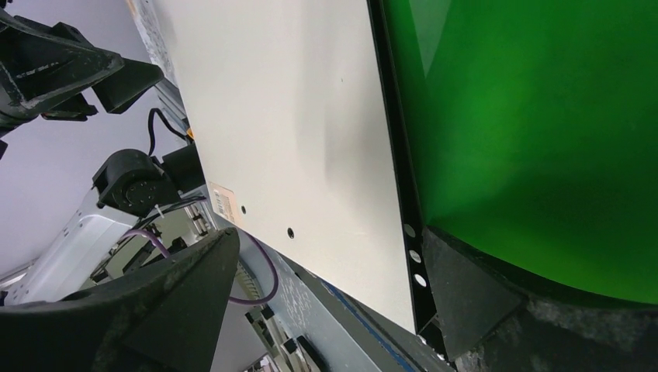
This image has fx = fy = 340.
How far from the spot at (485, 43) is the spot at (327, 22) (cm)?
about 6.8 centimetres

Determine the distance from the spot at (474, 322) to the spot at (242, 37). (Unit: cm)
about 20.0 centimetres

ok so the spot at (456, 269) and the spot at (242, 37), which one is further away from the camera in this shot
the spot at (242, 37)

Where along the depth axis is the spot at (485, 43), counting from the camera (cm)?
about 10.3 centimetres

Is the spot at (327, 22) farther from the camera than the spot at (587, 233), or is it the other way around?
the spot at (327, 22)

